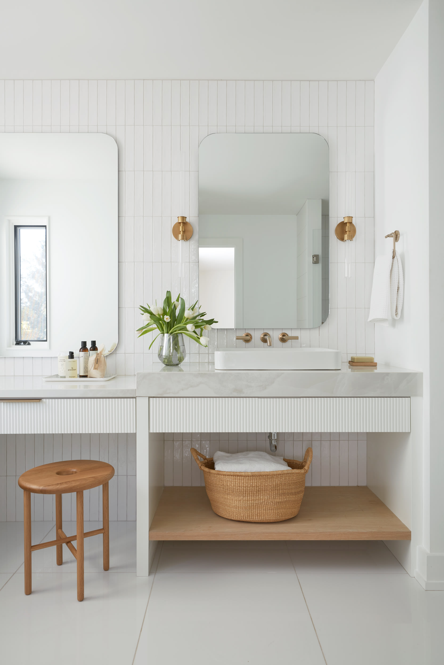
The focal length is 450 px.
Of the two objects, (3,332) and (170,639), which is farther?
(3,332)

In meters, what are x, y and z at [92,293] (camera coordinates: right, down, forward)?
(-0.72, -0.22, 2.49)

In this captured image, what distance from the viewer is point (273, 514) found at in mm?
2012

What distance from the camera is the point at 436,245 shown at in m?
1.86

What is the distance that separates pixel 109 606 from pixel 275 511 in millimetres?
774

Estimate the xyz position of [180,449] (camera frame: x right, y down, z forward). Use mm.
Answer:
(-236, 667, 2545)

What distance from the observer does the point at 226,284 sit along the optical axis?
250 cm

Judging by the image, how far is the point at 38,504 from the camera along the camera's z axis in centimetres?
256

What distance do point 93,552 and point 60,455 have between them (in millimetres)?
600

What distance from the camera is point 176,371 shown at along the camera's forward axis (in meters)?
1.98

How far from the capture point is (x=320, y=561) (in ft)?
6.82

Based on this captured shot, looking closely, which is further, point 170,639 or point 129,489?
point 129,489

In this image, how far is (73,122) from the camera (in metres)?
2.50

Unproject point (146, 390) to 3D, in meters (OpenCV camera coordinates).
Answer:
(-0.33, 0.25, 1.94)

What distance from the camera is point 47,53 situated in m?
2.24

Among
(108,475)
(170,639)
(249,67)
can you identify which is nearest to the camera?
(170,639)

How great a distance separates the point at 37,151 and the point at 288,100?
1.42 m

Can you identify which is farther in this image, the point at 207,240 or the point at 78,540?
the point at 207,240

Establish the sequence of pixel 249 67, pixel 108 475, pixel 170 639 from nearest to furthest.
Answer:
1. pixel 170 639
2. pixel 108 475
3. pixel 249 67

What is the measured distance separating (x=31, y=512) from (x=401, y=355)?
86.7 inches

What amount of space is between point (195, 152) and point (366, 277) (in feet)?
3.91

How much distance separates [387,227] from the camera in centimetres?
234

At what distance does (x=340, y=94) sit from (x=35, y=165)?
1.74m
